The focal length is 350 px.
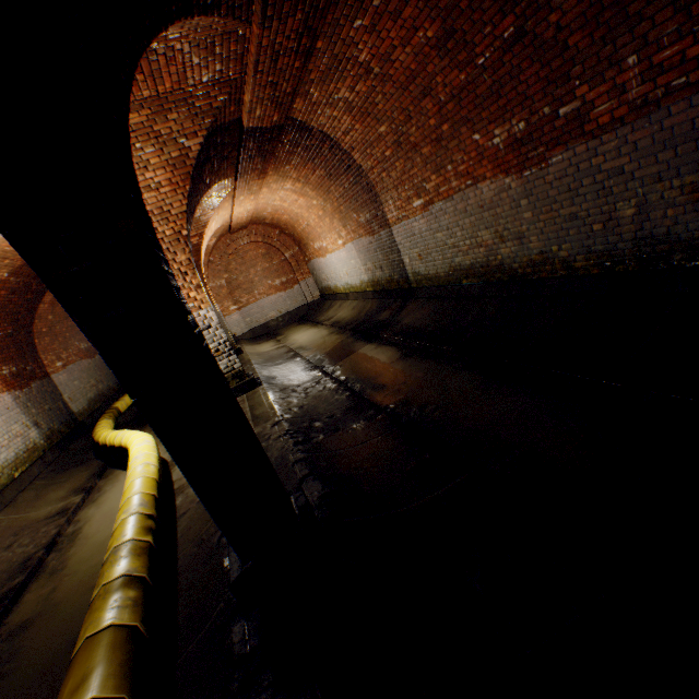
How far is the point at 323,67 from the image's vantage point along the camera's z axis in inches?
203

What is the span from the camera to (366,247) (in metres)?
10.2

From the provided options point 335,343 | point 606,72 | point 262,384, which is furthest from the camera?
point 335,343

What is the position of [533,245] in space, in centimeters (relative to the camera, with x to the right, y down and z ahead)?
(274, -155, 521)

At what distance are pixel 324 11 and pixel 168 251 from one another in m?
4.16

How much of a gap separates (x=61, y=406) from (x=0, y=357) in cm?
214

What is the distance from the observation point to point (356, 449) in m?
3.98

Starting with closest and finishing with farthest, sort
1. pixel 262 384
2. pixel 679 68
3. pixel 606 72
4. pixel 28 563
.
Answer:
1. pixel 679 68
2. pixel 606 72
3. pixel 28 563
4. pixel 262 384

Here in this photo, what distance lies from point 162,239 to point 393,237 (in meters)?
5.11

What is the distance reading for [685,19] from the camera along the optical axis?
287 cm

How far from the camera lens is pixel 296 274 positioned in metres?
16.8

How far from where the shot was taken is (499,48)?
406cm

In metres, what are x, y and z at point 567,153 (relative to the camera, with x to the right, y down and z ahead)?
(2.61, -2.34, 4.18)

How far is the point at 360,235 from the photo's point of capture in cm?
1013

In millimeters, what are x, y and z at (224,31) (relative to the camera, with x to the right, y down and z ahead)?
(-1346, -3427, 3762)

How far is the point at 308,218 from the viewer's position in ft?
41.5

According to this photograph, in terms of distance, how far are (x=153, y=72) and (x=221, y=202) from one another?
19.8 ft

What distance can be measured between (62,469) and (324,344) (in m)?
6.83

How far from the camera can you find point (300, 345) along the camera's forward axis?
1148 cm

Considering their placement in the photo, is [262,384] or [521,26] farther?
[262,384]

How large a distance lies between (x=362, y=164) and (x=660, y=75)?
17.9 ft

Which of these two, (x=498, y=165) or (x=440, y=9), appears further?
(x=498, y=165)

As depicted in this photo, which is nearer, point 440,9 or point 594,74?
point 594,74
